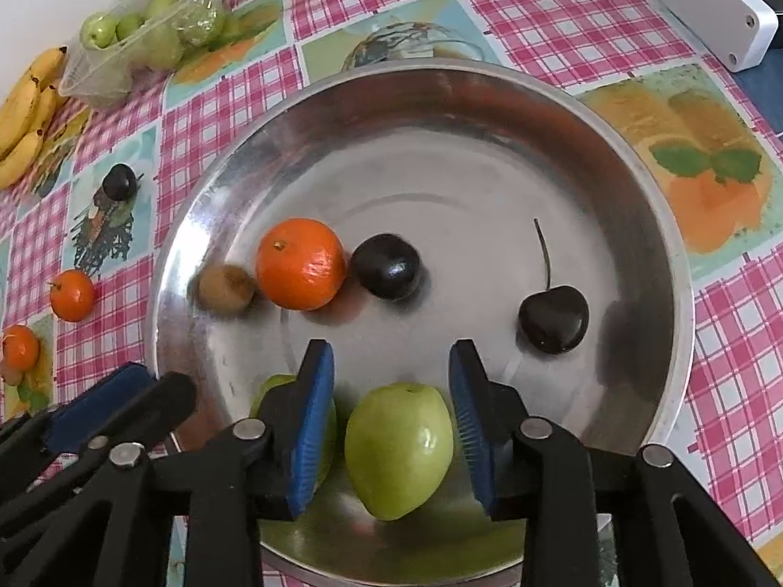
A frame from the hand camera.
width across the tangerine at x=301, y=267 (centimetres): 3.9
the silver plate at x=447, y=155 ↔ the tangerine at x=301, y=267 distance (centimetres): 9.1
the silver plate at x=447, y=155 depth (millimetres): 200
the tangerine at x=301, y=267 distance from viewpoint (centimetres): 16.5
